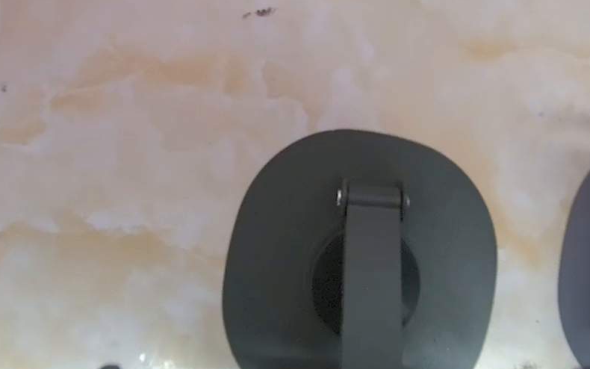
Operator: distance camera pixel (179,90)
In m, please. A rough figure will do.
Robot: 0.15
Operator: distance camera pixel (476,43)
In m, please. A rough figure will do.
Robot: 0.15
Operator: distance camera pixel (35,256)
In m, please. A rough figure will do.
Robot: 0.16
